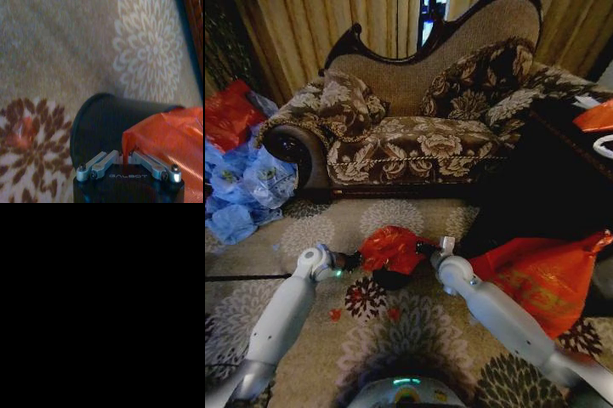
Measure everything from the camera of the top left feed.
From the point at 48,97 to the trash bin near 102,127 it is 15.5 centimeters.
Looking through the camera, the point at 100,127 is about 32.0 centimeters away.
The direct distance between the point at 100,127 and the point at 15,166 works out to 20.8 centimeters.
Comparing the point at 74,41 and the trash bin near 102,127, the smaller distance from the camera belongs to the trash bin near 102,127.
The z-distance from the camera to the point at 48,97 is 36.8 centimeters.
